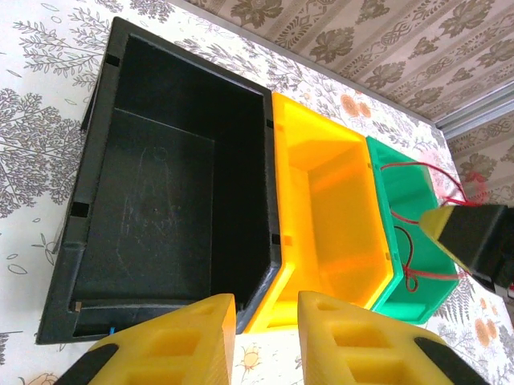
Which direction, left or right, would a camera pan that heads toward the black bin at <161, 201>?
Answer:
left
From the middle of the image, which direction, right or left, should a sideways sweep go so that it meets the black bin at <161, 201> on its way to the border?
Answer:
left
